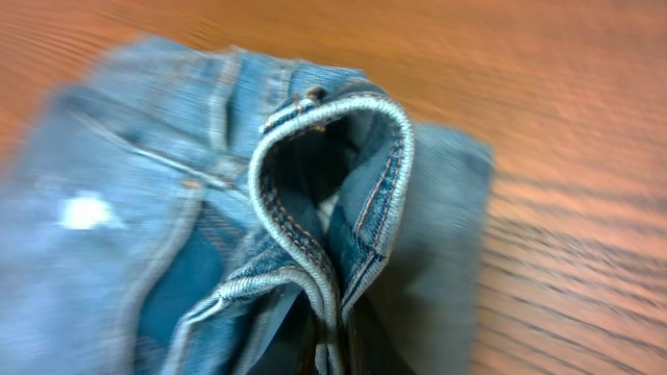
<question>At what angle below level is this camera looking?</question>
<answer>64 degrees.</answer>
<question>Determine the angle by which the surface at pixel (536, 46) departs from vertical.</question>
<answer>90 degrees.</answer>
